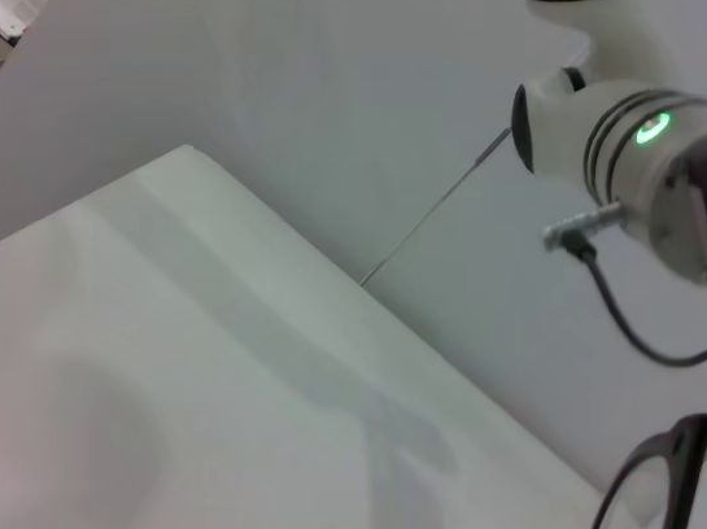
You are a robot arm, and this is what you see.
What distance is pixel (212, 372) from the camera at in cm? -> 47.5 cm
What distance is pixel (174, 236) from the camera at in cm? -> 57.4 cm
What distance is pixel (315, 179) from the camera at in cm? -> 74.1 cm
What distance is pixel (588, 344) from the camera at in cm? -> 77.2 cm
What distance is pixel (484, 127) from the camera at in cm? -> 71.0 cm
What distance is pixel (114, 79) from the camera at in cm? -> 73.1 cm
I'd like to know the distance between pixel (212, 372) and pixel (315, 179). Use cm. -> 30.7 cm
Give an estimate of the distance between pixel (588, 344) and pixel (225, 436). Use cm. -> 45.2 cm
